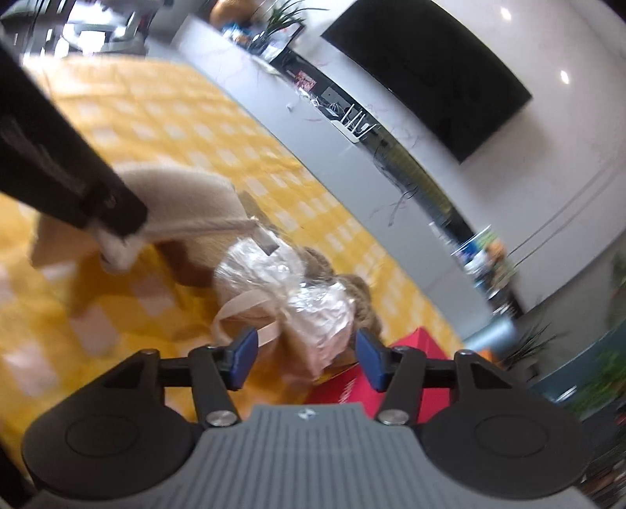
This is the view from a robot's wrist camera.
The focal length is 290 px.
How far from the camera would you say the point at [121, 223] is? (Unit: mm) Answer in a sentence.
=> The point at [121, 223] lies at roughly 112 millimetres from the camera.
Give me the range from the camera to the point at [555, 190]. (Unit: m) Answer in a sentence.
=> The camera is separated from the point at [555, 190] by 1.325 metres.
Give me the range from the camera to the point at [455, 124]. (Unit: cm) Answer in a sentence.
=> Relative to the camera, the point at [455, 124] sits at a depth of 138.8 centimetres.
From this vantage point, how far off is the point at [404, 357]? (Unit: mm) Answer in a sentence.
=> The point at [404, 357] appears at a camera distance of 89 millimetres.
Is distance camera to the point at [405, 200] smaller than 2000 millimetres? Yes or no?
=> yes
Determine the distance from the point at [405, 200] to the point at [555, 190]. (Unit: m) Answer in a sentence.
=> The 3D distance between the point at [405, 200] and the point at [555, 190] comes to 1.059 metres.
